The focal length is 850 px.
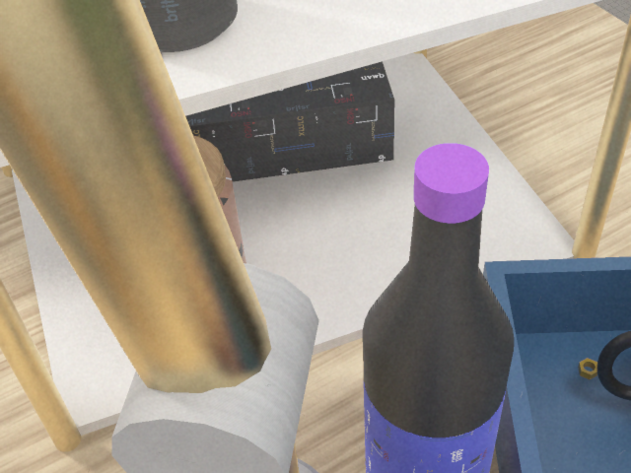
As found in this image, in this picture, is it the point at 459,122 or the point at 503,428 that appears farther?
the point at 459,122

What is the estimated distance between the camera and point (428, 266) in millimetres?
373

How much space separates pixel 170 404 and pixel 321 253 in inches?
14.14

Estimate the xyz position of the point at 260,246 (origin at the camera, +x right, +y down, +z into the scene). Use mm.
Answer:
(-46, 9, 714)

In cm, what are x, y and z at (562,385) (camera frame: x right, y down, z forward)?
(17.9, 10.8, 61.8)

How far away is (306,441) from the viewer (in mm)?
602

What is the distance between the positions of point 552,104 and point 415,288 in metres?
0.508

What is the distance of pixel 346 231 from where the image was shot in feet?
2.366

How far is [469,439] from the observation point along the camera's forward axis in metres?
0.439

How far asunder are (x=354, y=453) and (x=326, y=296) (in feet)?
0.437

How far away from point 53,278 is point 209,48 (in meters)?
0.311

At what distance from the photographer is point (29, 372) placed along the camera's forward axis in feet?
1.754

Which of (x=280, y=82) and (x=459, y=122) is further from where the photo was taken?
(x=459, y=122)

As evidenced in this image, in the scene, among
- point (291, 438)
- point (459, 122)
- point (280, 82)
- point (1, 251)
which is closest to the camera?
point (291, 438)

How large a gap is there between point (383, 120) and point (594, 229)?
7.90 inches

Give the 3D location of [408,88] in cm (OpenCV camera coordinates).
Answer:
(9.2, -14.7, 84.7)

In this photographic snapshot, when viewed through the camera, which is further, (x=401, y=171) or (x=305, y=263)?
(x=401, y=171)

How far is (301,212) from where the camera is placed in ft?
2.425

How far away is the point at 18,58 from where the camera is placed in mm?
240

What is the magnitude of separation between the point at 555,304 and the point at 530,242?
8.9 centimetres

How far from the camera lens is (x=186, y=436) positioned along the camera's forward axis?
36.0 cm

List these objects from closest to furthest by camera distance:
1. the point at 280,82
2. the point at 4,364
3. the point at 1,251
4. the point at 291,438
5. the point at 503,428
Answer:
1. the point at 291,438
2. the point at 280,82
3. the point at 503,428
4. the point at 4,364
5. the point at 1,251

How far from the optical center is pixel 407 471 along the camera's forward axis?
0.465 meters
